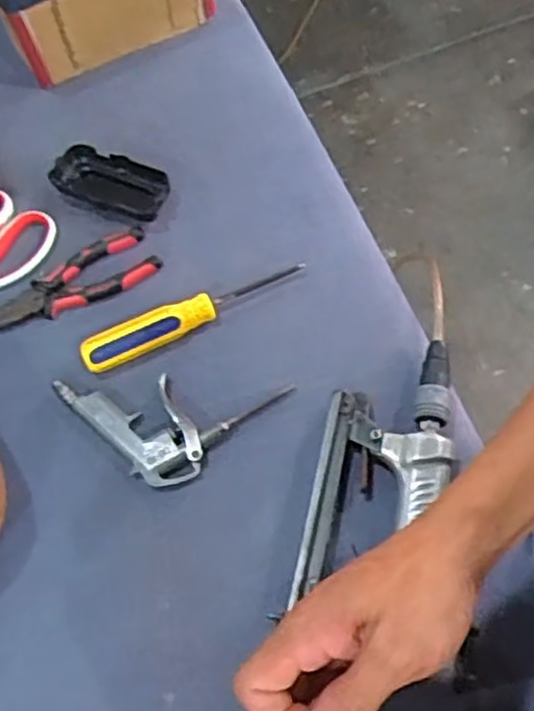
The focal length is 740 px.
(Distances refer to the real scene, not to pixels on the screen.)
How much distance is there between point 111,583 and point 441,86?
1502 mm

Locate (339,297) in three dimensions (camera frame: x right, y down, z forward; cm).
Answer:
(6.4, -5.1, 64.4)

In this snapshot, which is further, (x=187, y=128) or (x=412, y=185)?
(x=412, y=185)

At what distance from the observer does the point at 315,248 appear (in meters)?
0.663

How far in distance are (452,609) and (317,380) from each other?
301 mm

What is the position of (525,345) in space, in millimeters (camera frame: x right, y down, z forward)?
(506, -20, 1421)

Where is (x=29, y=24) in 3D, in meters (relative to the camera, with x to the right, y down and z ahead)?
(-0.227, -0.318, 0.708)

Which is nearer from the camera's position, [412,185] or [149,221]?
[149,221]

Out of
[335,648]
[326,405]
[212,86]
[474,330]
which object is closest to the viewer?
[335,648]

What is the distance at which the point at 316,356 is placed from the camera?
2.052 ft

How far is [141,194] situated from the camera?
70.3cm

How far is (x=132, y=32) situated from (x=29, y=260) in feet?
0.919

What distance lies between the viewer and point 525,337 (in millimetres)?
1428

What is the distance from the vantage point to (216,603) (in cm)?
55.4

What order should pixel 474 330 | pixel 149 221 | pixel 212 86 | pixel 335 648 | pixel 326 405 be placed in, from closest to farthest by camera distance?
pixel 335 648
pixel 326 405
pixel 149 221
pixel 212 86
pixel 474 330

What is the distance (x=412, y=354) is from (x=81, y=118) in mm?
396

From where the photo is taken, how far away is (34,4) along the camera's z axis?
0.689m

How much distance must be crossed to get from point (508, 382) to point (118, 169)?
937 mm

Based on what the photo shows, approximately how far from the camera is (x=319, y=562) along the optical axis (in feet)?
1.776

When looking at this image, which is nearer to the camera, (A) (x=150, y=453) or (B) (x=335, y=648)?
(B) (x=335, y=648)

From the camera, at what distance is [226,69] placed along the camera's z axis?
77.2 cm

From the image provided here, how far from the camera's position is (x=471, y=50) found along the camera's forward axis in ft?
5.721

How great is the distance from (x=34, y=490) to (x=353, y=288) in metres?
0.308
